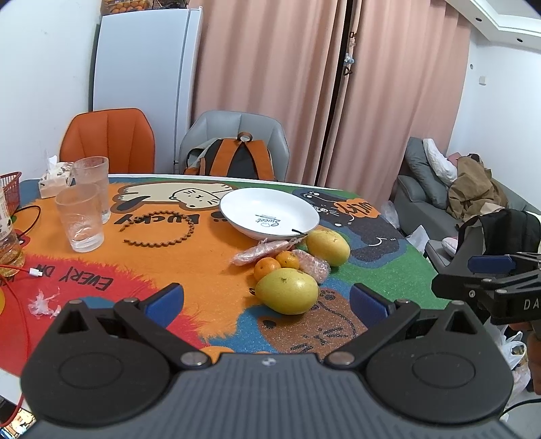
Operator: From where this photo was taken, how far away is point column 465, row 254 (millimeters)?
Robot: Point column 465, row 254 appears at a camera distance of 877 millimeters.
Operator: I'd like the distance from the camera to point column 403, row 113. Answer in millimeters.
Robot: Relative to the camera, point column 403, row 113 sits at a depth of 1798 millimeters.
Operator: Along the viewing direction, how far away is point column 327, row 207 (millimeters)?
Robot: Looking through the camera, point column 327, row 207 is about 671 millimeters away.
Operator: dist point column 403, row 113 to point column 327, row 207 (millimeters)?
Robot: In the real scene, point column 403, row 113 and point column 327, row 207 are separated by 1778 millimeters, point to point.
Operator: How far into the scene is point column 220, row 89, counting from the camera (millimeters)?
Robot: The range from the camera to point column 220, row 89 is 1518 millimeters.
